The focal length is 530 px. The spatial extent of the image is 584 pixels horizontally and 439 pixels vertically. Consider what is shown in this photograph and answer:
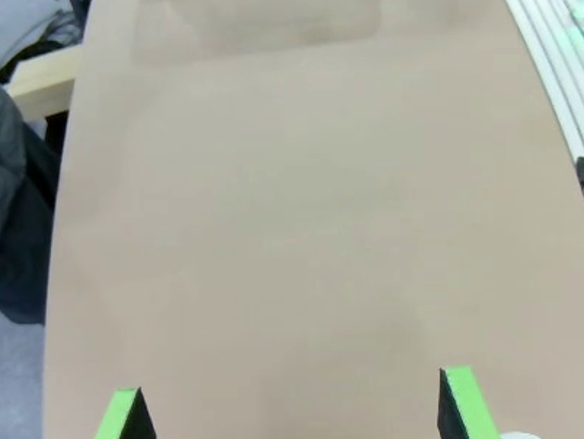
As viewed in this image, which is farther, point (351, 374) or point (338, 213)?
point (338, 213)

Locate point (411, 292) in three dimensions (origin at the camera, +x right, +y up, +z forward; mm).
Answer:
(116, -70, 503)

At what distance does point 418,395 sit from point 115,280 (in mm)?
330

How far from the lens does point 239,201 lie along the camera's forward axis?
564mm

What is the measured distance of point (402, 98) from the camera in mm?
599

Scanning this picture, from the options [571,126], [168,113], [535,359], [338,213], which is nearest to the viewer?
[535,359]

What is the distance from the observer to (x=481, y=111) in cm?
58.2

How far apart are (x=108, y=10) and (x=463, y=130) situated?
0.537 m

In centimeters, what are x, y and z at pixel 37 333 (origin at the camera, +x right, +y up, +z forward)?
(-79.5, -34.8, 149.2)

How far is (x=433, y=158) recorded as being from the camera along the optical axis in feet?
1.843

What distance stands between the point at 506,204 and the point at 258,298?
27.7 centimetres

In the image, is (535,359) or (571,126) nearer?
(535,359)

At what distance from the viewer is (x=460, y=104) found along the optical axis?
1.931ft

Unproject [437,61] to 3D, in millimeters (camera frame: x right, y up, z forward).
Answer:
(179, 195, 617)

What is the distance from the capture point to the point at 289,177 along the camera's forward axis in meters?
0.570

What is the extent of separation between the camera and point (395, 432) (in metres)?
0.448

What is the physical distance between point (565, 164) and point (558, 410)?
0.272 metres

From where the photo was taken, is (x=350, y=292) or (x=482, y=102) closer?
(x=350, y=292)

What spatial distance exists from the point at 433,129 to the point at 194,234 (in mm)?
288

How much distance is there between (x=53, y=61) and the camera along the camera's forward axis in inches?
63.90

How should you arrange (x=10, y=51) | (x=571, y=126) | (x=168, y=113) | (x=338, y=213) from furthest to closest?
(x=10, y=51)
(x=571, y=126)
(x=168, y=113)
(x=338, y=213)

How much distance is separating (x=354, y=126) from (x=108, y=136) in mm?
298

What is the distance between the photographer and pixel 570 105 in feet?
2.403
